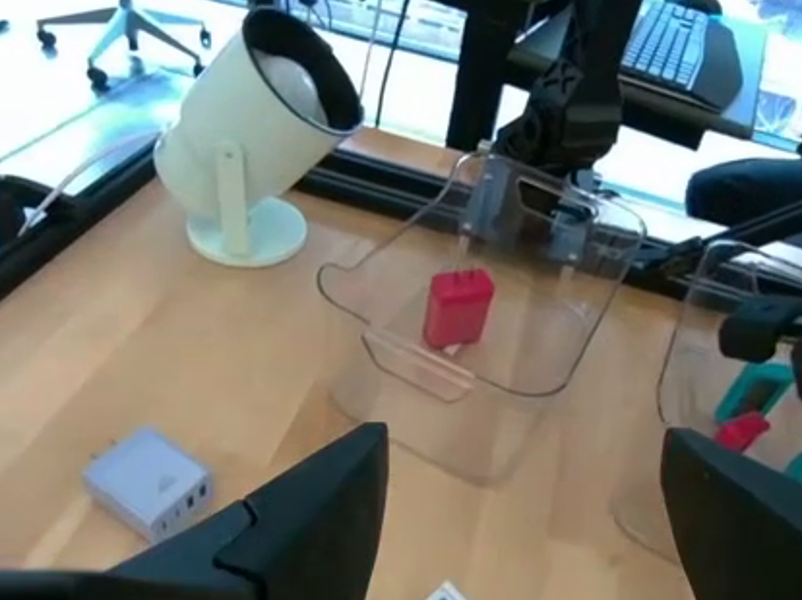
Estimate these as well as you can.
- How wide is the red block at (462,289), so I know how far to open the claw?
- 4.7 cm
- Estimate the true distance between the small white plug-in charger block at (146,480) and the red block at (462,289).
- 25.0 cm
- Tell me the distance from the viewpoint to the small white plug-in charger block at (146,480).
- 35.4 cm
